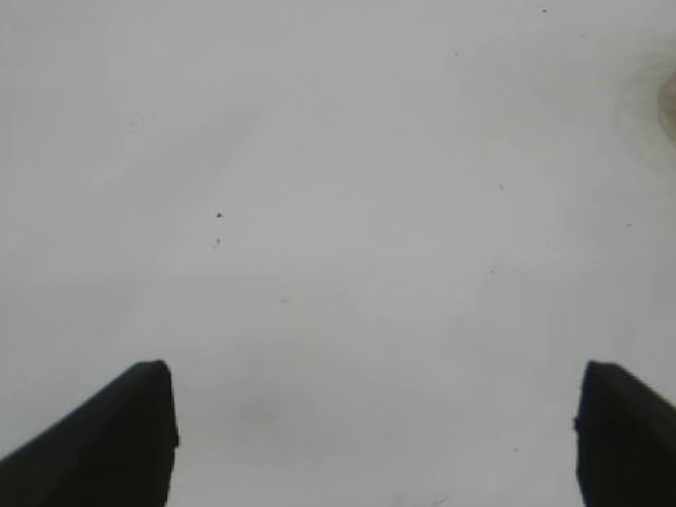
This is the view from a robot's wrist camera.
In this image, which is closer: the point at (14, 436) or the point at (128, 88)?
=> the point at (14, 436)
How far is the point at (14, 436) located from the point at (64, 7)? No need to be exact.
=> 13 inches
Determine whether the point at (64, 7) or the point at (588, 475) is closer to the camera.
=> the point at (588, 475)
Which of the two, the point at (254, 259) or the point at (491, 57), is further from the camera?
=> the point at (491, 57)
